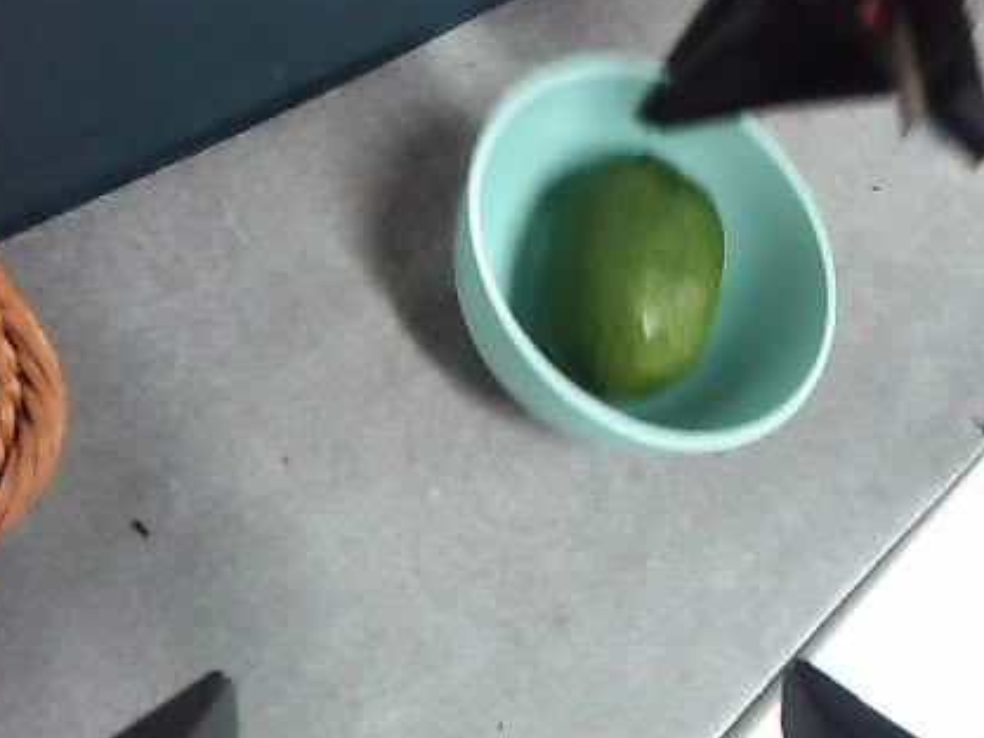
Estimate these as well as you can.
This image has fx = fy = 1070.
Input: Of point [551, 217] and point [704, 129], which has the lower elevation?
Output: Point [551, 217]
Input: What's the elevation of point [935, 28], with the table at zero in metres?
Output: Around 0.130 m
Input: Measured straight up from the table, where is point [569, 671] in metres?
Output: Around 0.000 m
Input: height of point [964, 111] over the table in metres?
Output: Around 0.126 m
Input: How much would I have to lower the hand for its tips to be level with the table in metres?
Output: Around 0.174 m
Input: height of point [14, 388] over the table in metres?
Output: Around 0.065 m
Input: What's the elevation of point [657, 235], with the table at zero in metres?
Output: Around 0.050 m
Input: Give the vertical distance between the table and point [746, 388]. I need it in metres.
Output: Around 0.033 m
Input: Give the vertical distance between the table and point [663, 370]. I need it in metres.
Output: Around 0.037 m
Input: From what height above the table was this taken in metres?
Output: Around 0.289 m
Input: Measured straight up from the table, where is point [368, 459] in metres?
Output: Around 0.000 m
